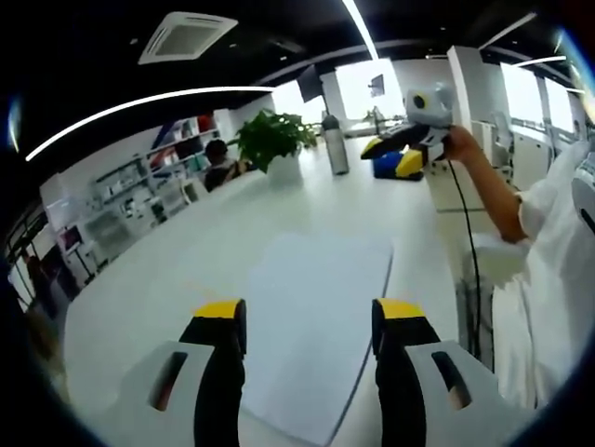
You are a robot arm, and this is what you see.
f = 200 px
Operator: ok so point <380, 216> and point <145, 238>, which one is further away from the camera in this shot
Robot: Point <145, 238>.
Operator: ok so point <257, 182> and point <274, 316>, which one is further away from the camera in this shot
Robot: Point <257, 182>.
Operator: ok so point <171, 161> and point <337, 258>, which one is further away from the camera in this shot
Robot: Point <171, 161>.
Operator: If I'm looking through this camera, how far away is point <460, 286>? No need to be exact.
Robot: About 27 centimeters.
Operator: Work out how far point <274, 316> is from point <460, 286>. No need to be exact.
Robot: About 33 centimeters.
